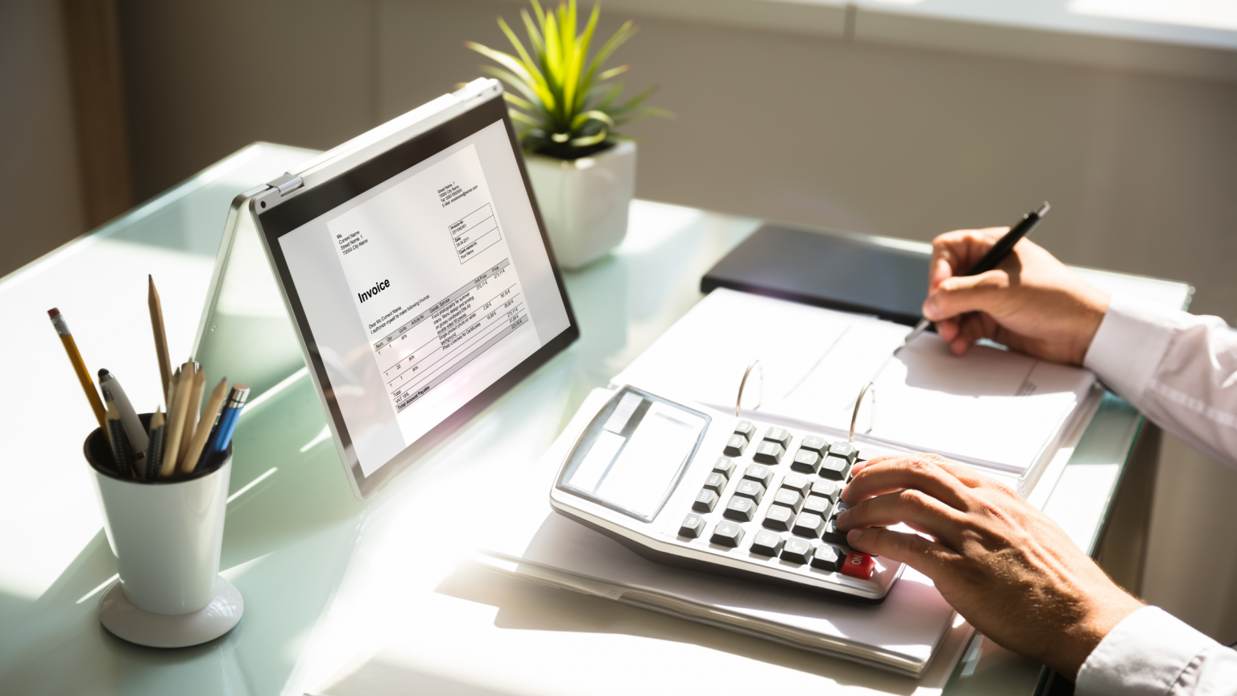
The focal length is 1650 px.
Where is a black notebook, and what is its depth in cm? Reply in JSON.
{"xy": [826, 271], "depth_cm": 123.2}
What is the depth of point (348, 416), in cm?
92.8
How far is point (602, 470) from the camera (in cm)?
90.4
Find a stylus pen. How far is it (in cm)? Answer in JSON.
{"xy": [994, 255], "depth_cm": 114.2}
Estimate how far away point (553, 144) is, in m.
1.247
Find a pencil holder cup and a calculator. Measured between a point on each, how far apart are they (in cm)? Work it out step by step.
Pencil holder cup: at (166, 553), depth: about 81.7 cm
Calculator: at (719, 495), depth: about 89.6 cm
Offset across the image: about 28.0 cm
Depth offset = 89.6 - 81.7 = 7.9 cm
Total distance = sqrt(offset across the image^2 + depth offset^2) = sqrt(28.0^2 + 7.9^2) = 29.1 cm
